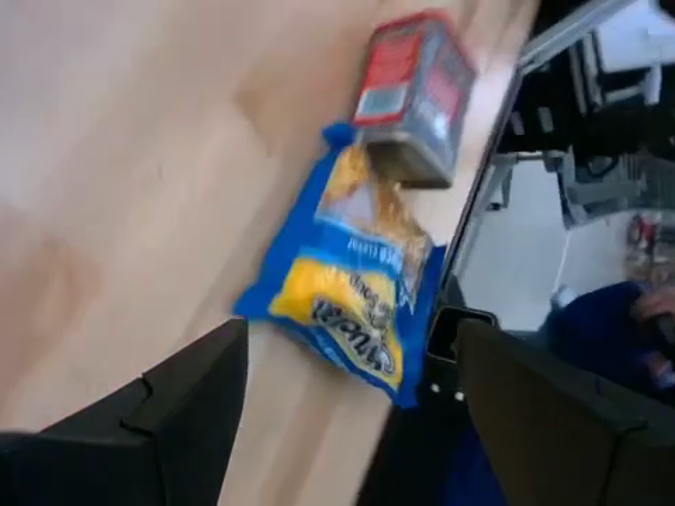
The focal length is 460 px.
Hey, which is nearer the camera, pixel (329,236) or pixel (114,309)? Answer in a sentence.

Pixel (114,309) sits closer.

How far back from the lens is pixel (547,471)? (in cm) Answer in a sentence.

The camera is 7.5 cm from pixel (547,471).

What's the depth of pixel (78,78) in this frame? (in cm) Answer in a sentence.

I'd estimate 15.1 cm.

